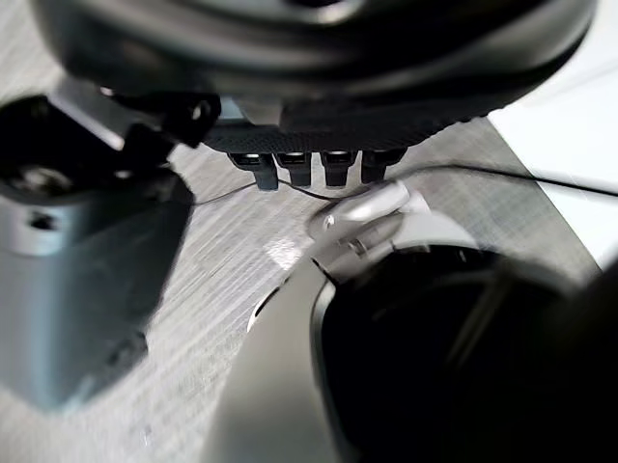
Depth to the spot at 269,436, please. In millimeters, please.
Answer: ~77mm
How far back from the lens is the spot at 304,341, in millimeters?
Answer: ~100mm
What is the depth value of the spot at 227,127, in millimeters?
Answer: ~67mm
